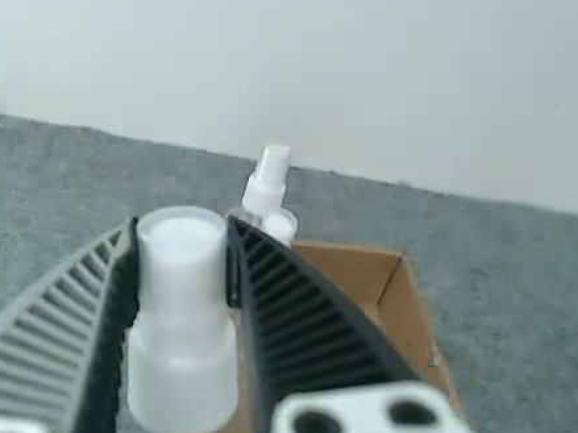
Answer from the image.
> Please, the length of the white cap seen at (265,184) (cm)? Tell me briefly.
Estimated 4.2 cm.
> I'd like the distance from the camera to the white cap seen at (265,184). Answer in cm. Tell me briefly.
Close to 33.9 cm.
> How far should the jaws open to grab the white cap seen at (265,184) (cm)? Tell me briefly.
Maybe 2.0 cm.
